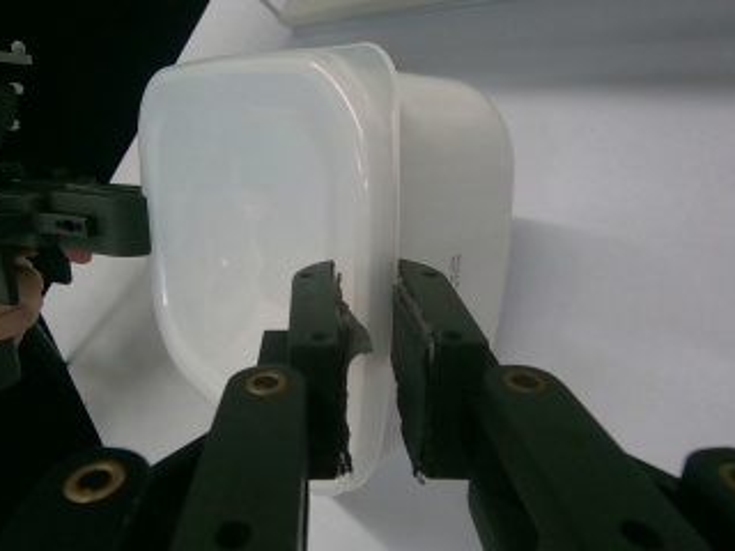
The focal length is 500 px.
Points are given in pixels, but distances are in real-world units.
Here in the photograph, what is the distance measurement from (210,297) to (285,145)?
74 millimetres

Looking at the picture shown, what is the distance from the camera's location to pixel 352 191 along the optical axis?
0.326 ft

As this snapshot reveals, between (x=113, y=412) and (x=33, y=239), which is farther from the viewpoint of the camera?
(x=113, y=412)

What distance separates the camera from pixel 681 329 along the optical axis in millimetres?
141

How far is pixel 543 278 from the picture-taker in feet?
0.56

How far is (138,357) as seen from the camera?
0.32 meters

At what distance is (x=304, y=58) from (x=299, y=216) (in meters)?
0.04

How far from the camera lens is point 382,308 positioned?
0.10 metres

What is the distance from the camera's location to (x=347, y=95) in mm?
99

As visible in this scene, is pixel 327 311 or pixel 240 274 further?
pixel 240 274

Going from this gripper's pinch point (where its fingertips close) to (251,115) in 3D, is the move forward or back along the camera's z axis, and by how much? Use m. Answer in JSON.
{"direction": "forward", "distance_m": 0.023}

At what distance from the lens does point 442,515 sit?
16.2cm

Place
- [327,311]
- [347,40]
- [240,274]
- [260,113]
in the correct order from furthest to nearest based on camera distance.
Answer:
[347,40] > [240,274] > [260,113] > [327,311]

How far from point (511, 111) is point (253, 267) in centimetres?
12.3

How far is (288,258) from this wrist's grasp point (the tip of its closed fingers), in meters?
0.03

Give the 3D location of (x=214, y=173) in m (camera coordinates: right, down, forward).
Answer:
(-0.051, -0.034, 0.163)

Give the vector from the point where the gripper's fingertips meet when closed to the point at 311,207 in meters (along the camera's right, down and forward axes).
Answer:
(-0.012, -0.025, 0.005)

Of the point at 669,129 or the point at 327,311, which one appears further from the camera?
the point at 669,129

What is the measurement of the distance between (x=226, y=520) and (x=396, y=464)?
0.466ft

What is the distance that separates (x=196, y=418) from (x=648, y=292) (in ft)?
0.71

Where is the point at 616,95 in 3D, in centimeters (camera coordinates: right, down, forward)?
(8.5, -6.2, 17.8)

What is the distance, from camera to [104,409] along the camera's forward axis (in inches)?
12.74

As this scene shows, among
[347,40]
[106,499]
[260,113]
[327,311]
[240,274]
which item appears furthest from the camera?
[347,40]

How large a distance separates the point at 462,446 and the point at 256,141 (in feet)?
0.32

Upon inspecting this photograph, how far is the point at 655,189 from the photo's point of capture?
158 mm

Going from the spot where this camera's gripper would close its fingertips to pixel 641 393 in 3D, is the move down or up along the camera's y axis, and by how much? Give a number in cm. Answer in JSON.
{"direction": "down", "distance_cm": 2.3}

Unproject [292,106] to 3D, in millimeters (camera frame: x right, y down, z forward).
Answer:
(-18, -39, 115)
